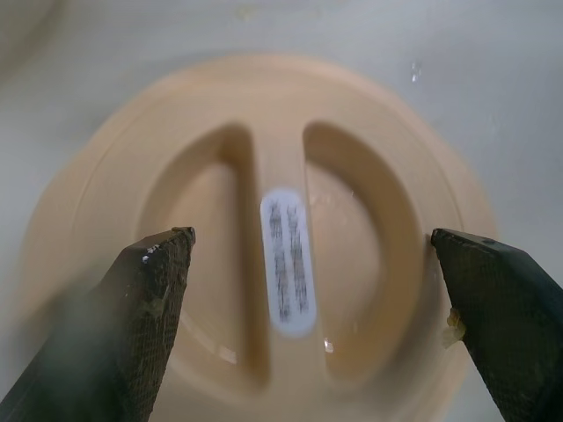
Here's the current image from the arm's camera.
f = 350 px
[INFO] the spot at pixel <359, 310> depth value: 10.2 centimetres.
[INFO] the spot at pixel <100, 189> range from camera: 9.6 centimetres.
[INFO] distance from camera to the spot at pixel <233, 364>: 8.9 centimetres.
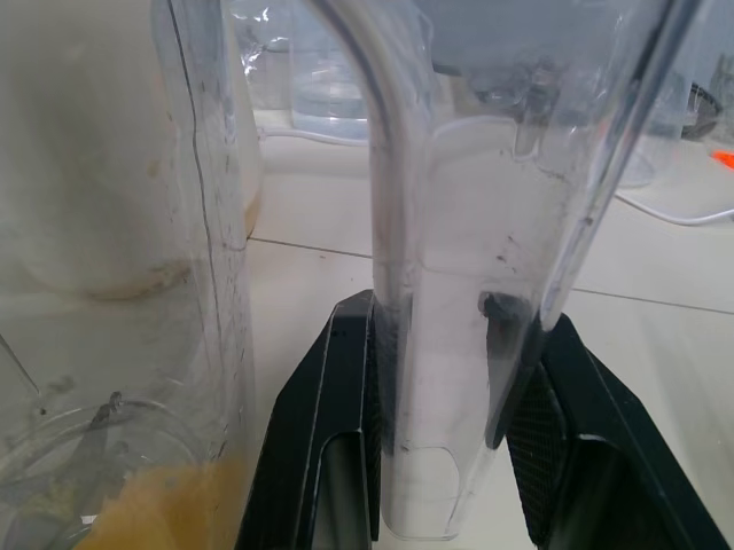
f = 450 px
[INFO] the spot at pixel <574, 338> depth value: 7.2 centimetres.
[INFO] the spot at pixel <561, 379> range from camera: 6.6 centimetres.
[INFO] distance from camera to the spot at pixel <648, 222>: 34.1 centimetres.
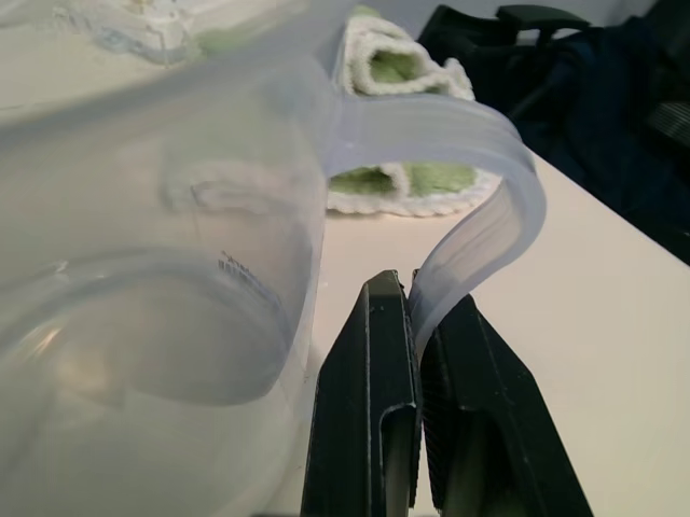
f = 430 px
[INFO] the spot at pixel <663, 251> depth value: 23.4 centimetres.
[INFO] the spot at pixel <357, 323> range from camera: 7.2 centimetres.
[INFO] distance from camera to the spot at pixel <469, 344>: 6.7 centimetres.
